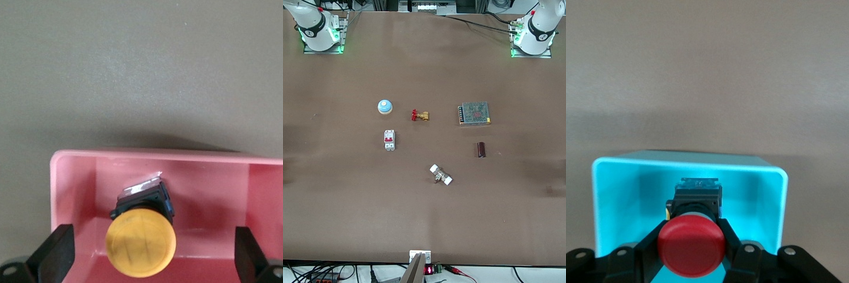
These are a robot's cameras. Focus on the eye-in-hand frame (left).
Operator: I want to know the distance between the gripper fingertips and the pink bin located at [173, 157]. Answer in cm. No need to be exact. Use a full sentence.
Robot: From the end effector fingertips to the pink bin located at [173, 157] it is 5 cm.
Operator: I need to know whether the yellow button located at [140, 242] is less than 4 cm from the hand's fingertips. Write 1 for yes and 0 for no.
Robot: 1
